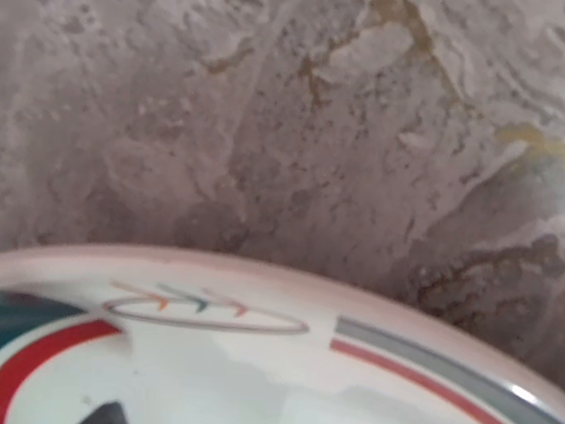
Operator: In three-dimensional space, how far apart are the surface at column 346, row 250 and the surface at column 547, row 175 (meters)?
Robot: Roughly 0.036 metres in a straight line.
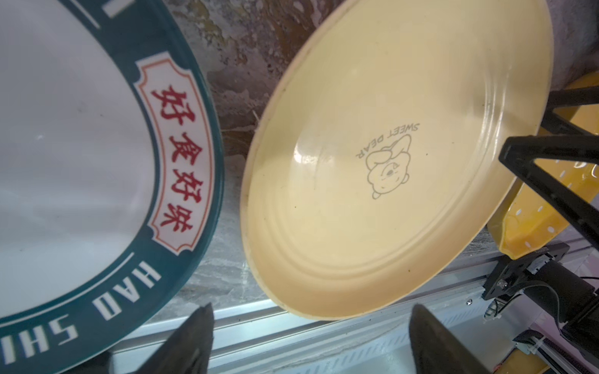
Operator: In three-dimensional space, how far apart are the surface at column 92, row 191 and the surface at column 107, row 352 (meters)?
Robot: Roughly 0.101 metres in a straight line.
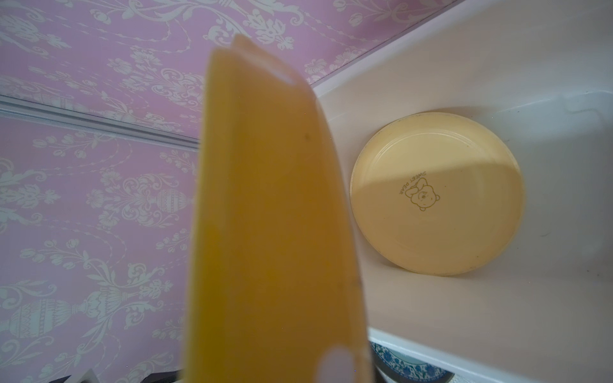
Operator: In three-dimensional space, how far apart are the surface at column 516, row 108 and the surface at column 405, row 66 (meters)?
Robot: Roughly 0.159 metres in a straight line.
